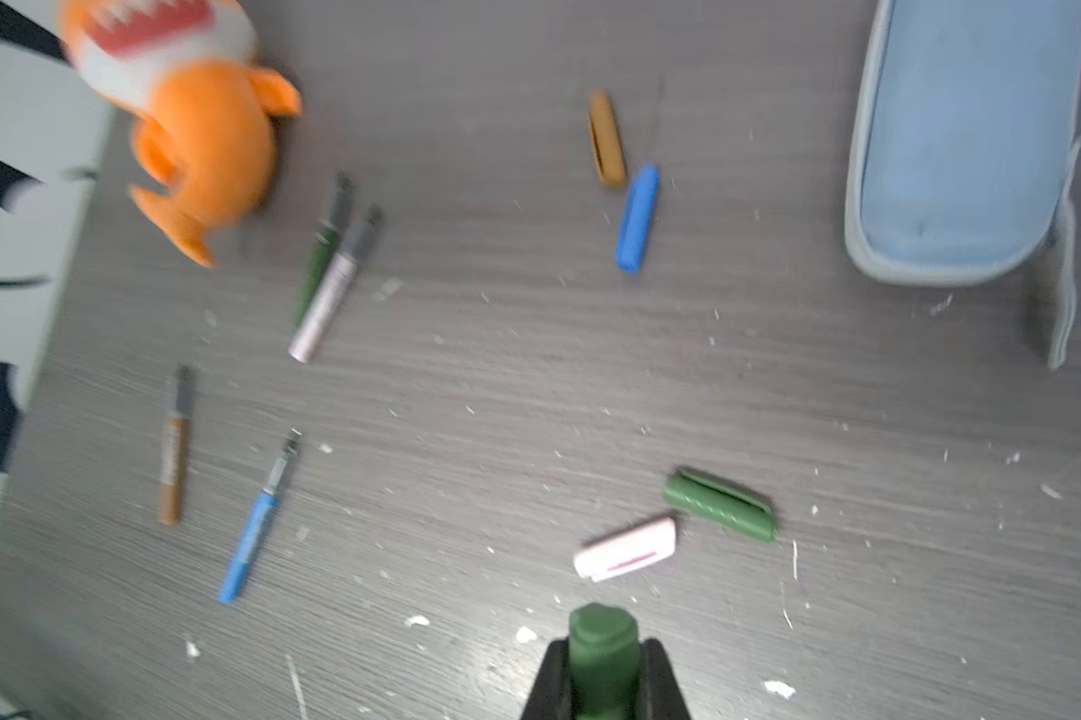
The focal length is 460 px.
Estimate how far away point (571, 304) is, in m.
0.291
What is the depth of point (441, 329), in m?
0.319
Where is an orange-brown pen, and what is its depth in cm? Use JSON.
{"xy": [179, 384], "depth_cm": 39.1}
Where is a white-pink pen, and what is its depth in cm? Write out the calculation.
Location: (359, 238)
Opposite edges: (296, 359), (377, 206)
Size in the image = √((377 - 296)² + (359 - 206)²) = 173 px
Real size ≈ 12.3 cm
Depth = focal length · real size / size in the image = 460 · 12.3 / 173 = 32.7 cm
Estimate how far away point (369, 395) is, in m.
0.331
